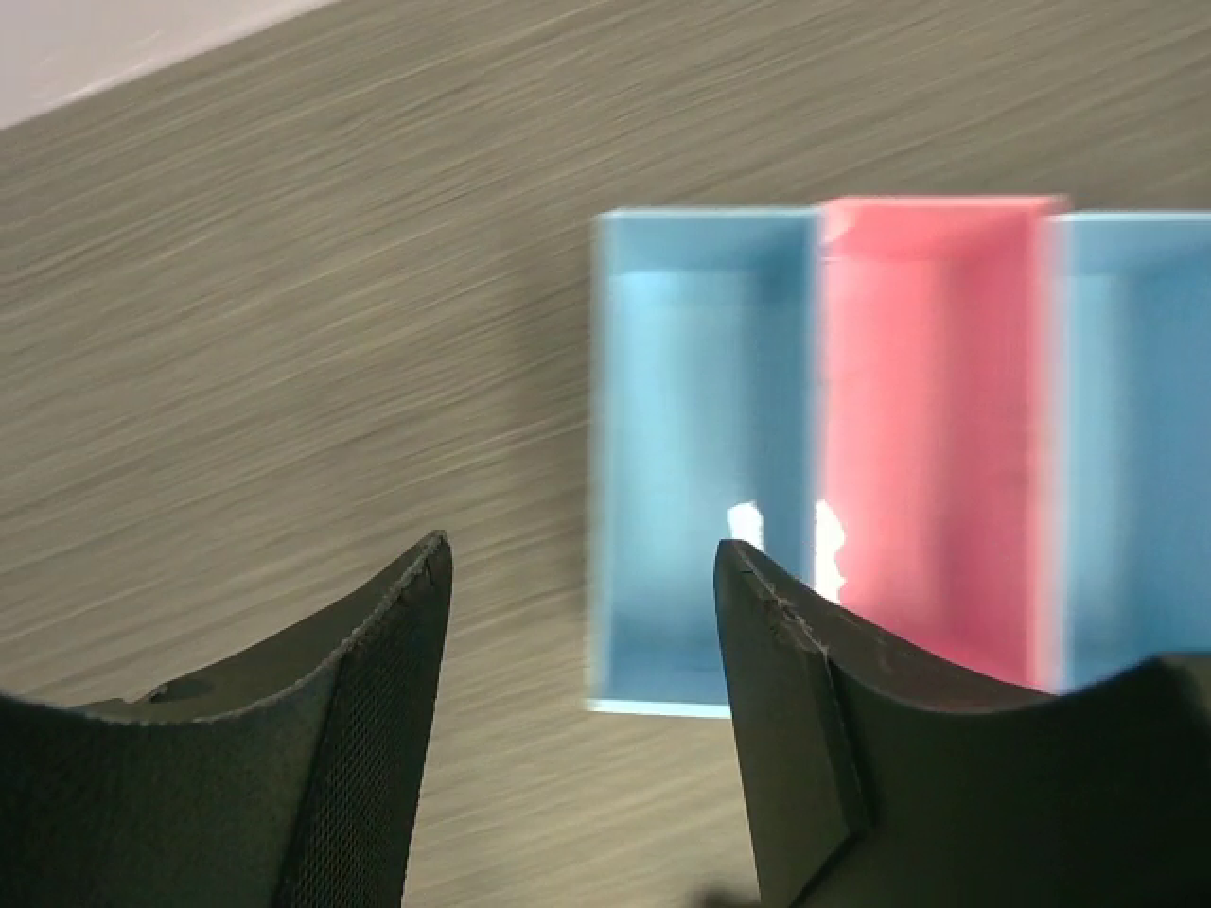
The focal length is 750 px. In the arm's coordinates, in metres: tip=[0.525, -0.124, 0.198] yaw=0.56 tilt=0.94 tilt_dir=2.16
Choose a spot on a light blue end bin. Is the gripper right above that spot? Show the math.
Light blue end bin: pixel (1138, 275)
Spot straight below the gripper: (607, 527)
Error right in the image: about 0.221 m
Error up in the image: about 0.104 m
Image right, in the arm's axes = (cos(yaw), sin(yaw)) = (cos(0.56), sin(0.56)) = (0.847, 0.531)
Image up, in the arm's axes = (-sin(yaw), cos(yaw)) = (-0.531, 0.847)
Move = error right * image right + error up * image up = 0.221 * (0.847, 0.531) + 0.104 * (-0.531, 0.847) = (0.132, 0.205) m
New position = tip + move = (0.525, -0.124) + (0.132, 0.205) = (0.657, 0.081) m
Length of the move = sqrt(0.132^2 + 0.205^2) = 0.244 m
Lined up (within 0.02 m)? 0.244 >= 0.02, so no
